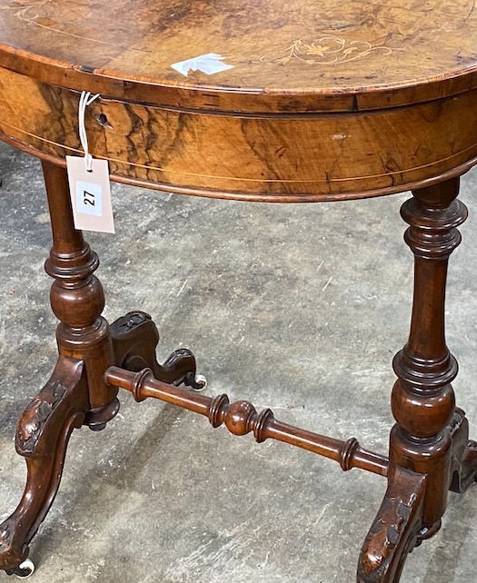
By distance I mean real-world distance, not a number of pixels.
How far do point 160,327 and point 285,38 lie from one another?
1.04 metres

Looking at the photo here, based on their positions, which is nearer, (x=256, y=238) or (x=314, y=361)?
(x=314, y=361)

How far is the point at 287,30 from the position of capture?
110 cm

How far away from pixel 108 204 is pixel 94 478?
0.70 metres

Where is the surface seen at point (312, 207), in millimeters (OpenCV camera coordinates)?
(177, -202, 2448)

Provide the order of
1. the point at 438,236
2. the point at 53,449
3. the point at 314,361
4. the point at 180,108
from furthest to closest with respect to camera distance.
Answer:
the point at 314,361
the point at 53,449
the point at 438,236
the point at 180,108

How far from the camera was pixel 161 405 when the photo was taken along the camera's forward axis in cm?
185

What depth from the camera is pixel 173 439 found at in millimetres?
1770

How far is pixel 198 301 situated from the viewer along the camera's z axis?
2109mm

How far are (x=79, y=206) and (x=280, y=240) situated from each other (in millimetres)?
1186

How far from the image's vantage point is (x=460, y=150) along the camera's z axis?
1051mm

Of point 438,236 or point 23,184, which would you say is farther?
point 23,184

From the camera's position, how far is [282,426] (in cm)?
144

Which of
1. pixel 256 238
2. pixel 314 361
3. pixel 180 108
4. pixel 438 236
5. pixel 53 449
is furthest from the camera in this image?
pixel 256 238

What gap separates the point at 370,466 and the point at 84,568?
1.54ft

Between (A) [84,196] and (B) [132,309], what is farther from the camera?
(B) [132,309]

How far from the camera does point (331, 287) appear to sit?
2140mm

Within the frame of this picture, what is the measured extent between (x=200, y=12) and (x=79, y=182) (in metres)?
0.24

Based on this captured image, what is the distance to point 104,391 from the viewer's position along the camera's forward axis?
1617 millimetres

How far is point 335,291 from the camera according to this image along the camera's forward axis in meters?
2.13

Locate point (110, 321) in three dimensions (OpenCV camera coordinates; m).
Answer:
(-0.25, 0.06, 2.01)

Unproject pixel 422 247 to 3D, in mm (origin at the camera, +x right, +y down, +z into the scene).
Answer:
(218, -52, 1203)

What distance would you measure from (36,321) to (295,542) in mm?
787
